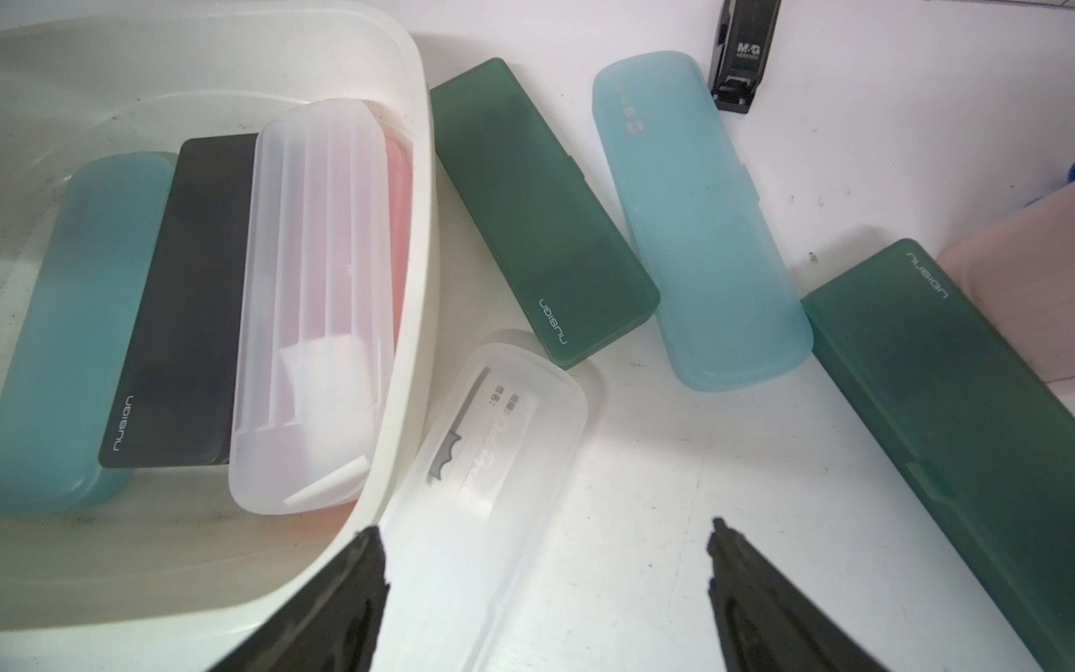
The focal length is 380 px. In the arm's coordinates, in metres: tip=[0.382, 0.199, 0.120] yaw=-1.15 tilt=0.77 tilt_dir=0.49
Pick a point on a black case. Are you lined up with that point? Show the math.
Black case: pixel (175, 303)
Spot straight below the gripper: (553, 502)
Gap right in the image ≈ -0.216 m
Gap up in the image ≈ 0.098 m
Image right, in the arm's axes = (cos(yaw), sin(yaw)) = (cos(-1.15), sin(-1.15)) = (0.408, -0.913)
Image up, in the arm's axes = (-sin(yaw), cos(yaw)) = (0.913, 0.408)
Move = gap right · image right + gap up · image up = -0.216 · (0.408, -0.913) + 0.098 · (0.913, 0.408) = (0.001, 0.237) m
Target = tip + move = (0.382, 0.199) + (0.001, 0.237) = (0.383, 0.436) m
Distance to move = √(0.001² + 0.237²) = 0.237 m
Lined up (within 0.02 m)? 0.237 ≥ 0.02, so no
